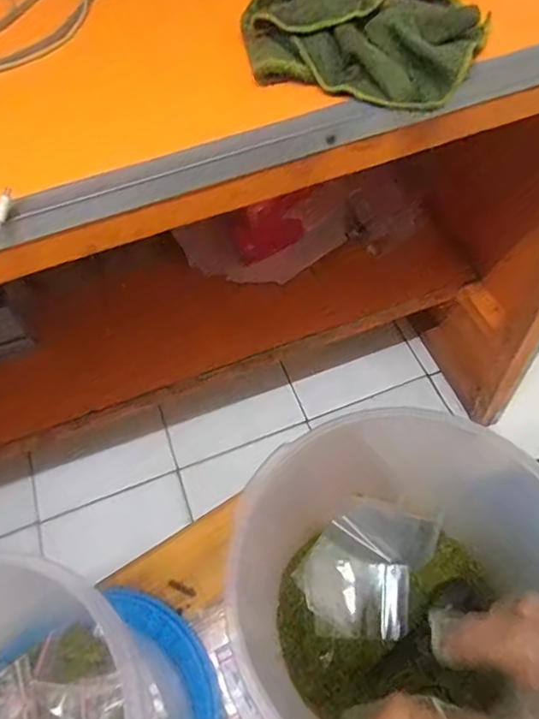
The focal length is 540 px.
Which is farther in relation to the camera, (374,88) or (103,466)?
(103,466)

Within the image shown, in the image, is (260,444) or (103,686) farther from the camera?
(260,444)

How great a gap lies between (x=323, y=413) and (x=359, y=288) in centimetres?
30.9

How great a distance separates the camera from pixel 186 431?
1202 mm

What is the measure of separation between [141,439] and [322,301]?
1.646 feet

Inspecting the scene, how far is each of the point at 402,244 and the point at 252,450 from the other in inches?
20.97

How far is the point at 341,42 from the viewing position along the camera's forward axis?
0.422 m

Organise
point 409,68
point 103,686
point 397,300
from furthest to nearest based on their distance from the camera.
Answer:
point 397,300, point 103,686, point 409,68

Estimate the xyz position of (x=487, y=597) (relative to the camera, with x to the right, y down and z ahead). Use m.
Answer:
(0.228, 0.248, 0.562)

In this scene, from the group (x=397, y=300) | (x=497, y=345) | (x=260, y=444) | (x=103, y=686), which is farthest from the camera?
(x=260, y=444)

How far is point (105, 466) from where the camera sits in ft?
3.888

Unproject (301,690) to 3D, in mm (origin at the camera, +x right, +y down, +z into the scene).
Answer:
(30, 307, 505)

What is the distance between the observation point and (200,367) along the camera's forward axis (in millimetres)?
1178

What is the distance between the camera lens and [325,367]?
50.19 inches

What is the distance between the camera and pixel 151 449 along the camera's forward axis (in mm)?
1198

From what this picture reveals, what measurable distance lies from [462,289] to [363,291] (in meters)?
0.188

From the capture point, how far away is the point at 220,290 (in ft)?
3.510

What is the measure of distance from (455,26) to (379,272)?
621mm

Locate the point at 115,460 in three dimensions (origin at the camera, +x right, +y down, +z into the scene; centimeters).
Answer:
(-33.5, 21.8, 118.7)

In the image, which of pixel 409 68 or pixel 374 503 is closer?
pixel 409 68

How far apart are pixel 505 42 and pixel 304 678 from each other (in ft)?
2.281

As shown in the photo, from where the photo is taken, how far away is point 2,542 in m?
1.193

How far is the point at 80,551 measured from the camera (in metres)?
1.318
